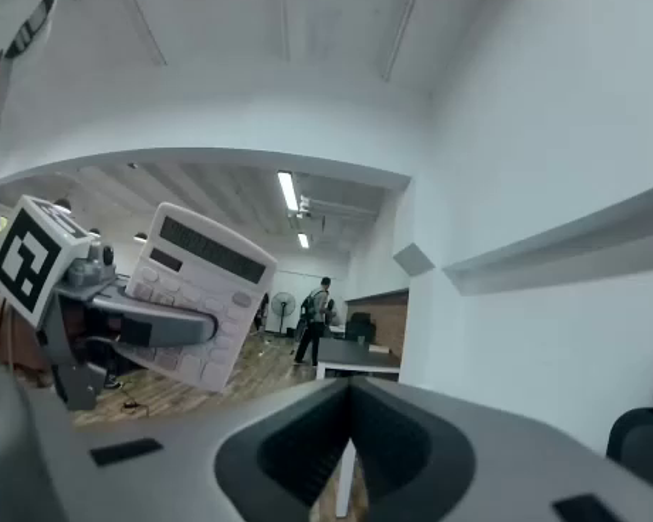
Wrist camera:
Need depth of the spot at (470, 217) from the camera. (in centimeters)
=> Estimated at 92 centimeters.
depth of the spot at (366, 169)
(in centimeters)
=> 143 centimeters, roughly.
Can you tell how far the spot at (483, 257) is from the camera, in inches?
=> I'd estimate 33 inches.
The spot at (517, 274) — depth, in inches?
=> That's 28 inches.
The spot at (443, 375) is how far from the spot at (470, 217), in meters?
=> About 0.89 meters, straight-line.
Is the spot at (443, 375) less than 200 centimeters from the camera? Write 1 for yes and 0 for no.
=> 1
